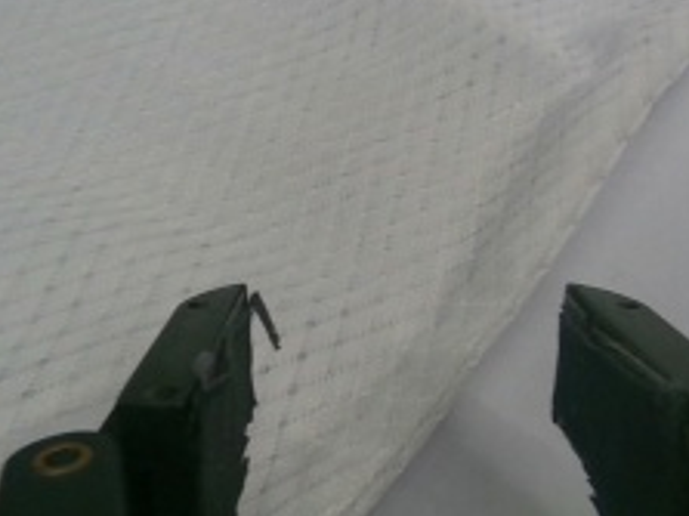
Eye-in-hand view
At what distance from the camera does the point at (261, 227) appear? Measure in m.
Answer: about 0.157 m
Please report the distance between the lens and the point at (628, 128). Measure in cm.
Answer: about 17.9 cm
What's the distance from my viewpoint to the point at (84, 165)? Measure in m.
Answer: about 0.159 m
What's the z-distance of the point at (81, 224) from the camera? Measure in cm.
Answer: about 15.2 cm
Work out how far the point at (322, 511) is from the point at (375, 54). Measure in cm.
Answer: about 12.2 cm
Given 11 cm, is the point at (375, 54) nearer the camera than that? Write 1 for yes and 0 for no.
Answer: 0
